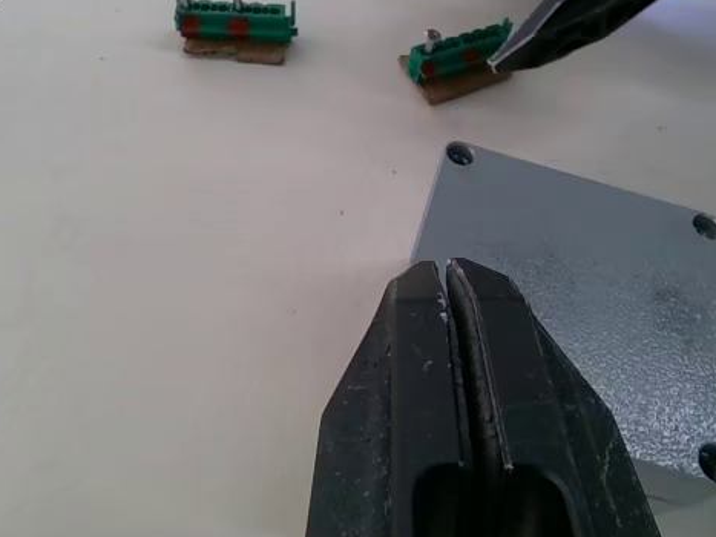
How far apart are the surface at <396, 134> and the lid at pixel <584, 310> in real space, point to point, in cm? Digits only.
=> 11.4
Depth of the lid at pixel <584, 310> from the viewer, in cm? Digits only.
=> 13.4
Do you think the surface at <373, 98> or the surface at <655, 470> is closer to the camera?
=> surface at <655, 470>
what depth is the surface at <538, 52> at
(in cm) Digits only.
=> 21.3
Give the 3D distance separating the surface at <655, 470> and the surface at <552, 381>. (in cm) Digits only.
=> 7.9
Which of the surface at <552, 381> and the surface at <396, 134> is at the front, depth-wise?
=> surface at <552, 381>
